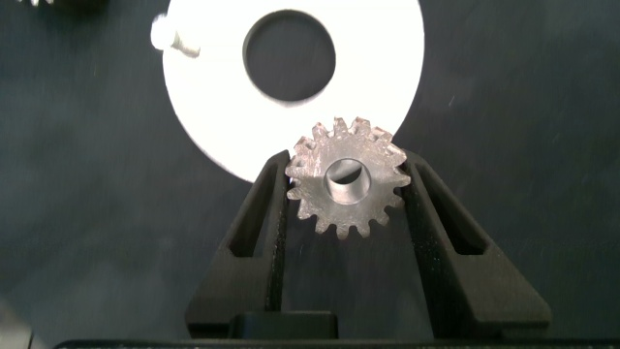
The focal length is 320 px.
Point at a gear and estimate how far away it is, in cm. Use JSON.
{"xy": [345, 193], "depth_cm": 11.1}
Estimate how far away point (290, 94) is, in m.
0.174
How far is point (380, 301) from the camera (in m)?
0.192
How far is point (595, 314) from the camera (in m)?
0.182
